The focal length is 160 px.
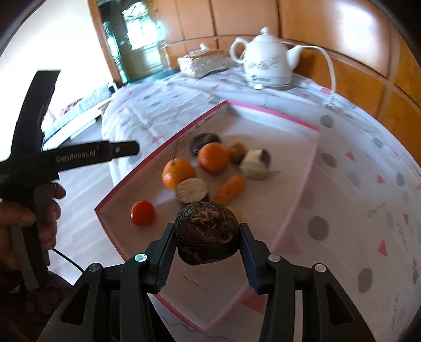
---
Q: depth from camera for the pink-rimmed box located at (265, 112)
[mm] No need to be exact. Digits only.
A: 251
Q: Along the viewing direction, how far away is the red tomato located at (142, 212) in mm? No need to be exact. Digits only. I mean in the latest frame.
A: 165
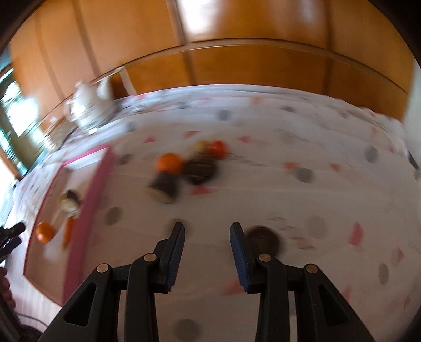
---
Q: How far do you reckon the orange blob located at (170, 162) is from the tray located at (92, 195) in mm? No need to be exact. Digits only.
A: 139
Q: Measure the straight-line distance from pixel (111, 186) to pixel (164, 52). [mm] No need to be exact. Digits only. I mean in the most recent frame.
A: 400
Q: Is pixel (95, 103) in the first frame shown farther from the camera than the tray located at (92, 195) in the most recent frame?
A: yes
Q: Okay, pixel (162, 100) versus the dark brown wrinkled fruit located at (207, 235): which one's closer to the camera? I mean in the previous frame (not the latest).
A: dark brown wrinkled fruit located at (207, 235)
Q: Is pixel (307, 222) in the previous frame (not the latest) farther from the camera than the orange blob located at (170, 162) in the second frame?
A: no
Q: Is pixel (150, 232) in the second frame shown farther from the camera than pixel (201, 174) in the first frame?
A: no
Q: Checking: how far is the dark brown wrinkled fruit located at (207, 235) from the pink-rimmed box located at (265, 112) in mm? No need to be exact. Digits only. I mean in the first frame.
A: 241
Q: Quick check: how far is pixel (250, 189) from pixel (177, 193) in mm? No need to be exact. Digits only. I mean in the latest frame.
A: 95
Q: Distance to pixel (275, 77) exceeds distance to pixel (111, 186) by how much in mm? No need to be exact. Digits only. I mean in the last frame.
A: 94
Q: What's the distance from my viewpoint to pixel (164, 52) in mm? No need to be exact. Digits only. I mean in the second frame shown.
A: 344
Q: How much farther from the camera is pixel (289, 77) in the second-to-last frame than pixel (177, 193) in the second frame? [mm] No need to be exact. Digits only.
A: 133
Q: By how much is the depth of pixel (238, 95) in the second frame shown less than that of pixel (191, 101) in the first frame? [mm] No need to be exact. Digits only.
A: 53
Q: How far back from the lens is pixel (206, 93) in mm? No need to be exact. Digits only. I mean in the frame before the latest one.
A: 381
